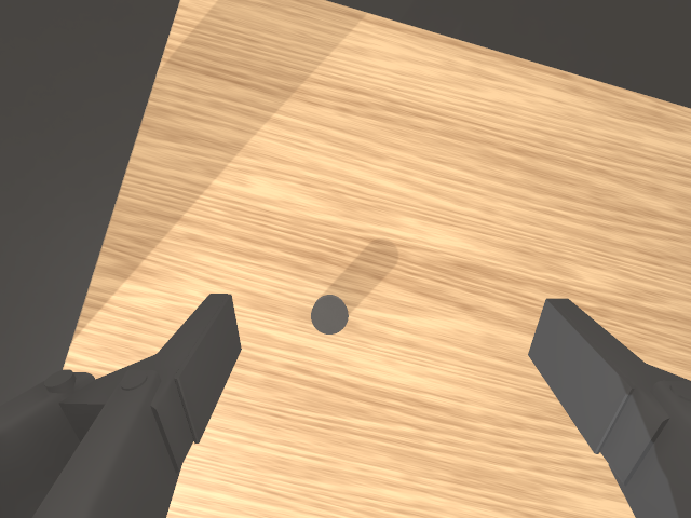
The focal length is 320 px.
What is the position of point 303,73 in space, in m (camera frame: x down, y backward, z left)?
(-0.136, -0.239, 0.031)

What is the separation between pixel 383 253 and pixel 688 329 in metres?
0.24

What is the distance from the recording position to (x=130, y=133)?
846 millimetres

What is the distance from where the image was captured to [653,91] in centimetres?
93.4

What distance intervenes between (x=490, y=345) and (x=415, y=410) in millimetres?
71

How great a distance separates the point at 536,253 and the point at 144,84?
1.02 meters

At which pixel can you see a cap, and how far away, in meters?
(329, 314), 0.203 meters

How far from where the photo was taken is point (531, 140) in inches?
9.67

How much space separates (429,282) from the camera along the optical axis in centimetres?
23.5

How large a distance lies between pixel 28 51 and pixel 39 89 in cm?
10.5

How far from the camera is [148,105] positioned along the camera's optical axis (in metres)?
0.23

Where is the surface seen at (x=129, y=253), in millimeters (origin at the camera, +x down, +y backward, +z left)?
(-4, -225, 150)

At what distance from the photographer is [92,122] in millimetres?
843

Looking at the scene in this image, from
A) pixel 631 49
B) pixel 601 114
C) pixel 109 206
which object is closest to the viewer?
pixel 601 114

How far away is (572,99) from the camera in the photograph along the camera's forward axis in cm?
24.9

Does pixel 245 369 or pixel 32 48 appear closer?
pixel 245 369

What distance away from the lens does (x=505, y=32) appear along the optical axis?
920mm

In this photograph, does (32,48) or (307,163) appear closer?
(307,163)
